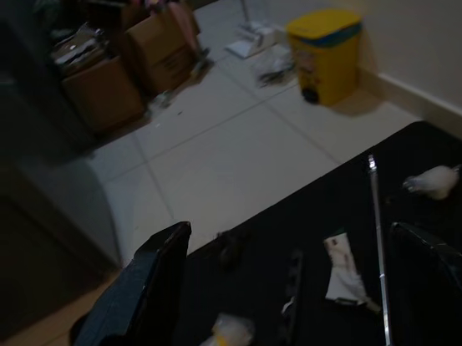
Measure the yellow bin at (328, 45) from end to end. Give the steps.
Physical span ≈ 26.9 cm
Opposite edges: (320, 11), (341, 99)
Span in the image = √((341 − 320)² + (99 − 11)²) = 90 px
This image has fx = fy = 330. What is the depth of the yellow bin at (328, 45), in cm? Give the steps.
Distance from the camera = focal length × physical span ÷ span in the image = 330 × 26.9 ÷ 90 = 98.6 cm
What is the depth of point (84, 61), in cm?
108.0
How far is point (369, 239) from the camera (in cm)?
71.2
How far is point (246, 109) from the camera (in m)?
1.160
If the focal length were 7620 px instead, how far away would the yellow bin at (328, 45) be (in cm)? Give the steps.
Distance from the camera = focal length × physical span ÷ span in the image = 7620 × 26.9 ÷ 90 = 2277.5 cm
